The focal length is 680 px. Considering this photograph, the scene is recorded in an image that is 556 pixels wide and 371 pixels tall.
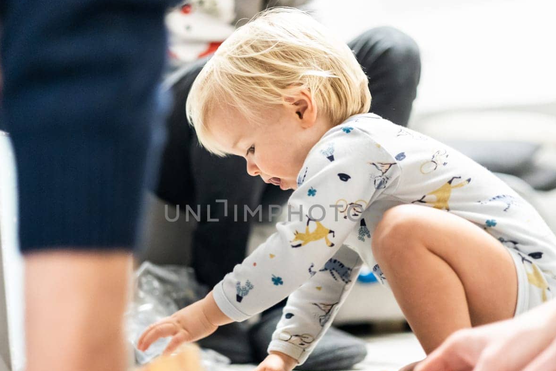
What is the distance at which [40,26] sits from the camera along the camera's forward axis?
318mm

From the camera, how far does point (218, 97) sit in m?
0.99

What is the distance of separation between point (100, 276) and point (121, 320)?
3 centimetres

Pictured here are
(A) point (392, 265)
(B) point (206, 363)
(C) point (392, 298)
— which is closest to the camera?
(A) point (392, 265)

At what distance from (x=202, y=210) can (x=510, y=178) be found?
104cm

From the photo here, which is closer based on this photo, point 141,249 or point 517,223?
point 141,249

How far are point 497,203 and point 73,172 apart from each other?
67 centimetres

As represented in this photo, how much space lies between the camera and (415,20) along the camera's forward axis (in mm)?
2875

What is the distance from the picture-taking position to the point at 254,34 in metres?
1.01

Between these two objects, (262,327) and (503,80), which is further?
(503,80)

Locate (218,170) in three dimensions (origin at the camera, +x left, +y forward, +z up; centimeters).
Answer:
(11, 130, 3)

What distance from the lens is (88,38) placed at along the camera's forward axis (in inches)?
12.5

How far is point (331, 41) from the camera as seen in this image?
1.03 meters

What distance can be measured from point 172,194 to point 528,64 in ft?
6.08

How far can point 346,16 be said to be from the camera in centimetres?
286

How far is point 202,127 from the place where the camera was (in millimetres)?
1032

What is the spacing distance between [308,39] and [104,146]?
0.72 meters

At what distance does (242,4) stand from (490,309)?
98 cm

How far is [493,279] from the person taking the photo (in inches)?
31.3

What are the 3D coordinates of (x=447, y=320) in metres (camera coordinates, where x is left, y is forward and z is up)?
(-0.19, 0.75, -0.15)

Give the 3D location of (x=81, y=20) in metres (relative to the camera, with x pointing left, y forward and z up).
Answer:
(0.09, 0.32, 0.08)

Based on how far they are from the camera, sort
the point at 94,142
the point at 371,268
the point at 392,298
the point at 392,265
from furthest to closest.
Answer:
the point at 392,298
the point at 371,268
the point at 392,265
the point at 94,142
